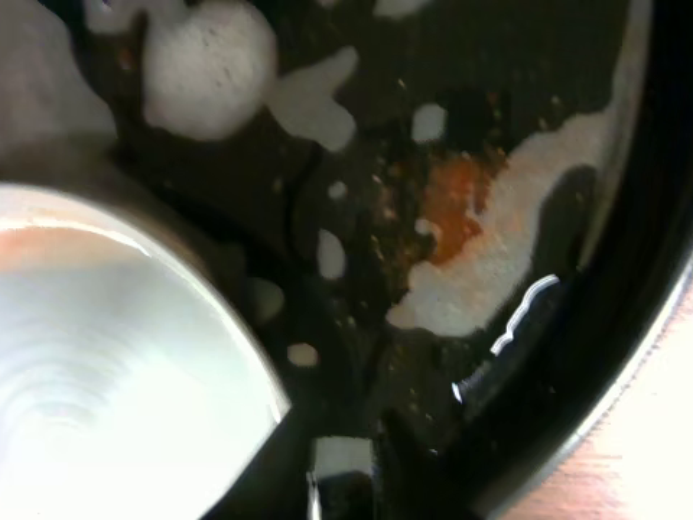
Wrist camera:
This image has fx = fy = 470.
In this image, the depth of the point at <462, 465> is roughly 13 centimetres.
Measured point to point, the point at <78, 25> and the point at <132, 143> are 4 centimetres apart.
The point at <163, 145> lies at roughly 13 centimetres from the camera.
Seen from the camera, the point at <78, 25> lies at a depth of 13 centimetres.
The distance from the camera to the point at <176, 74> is 13 centimetres.
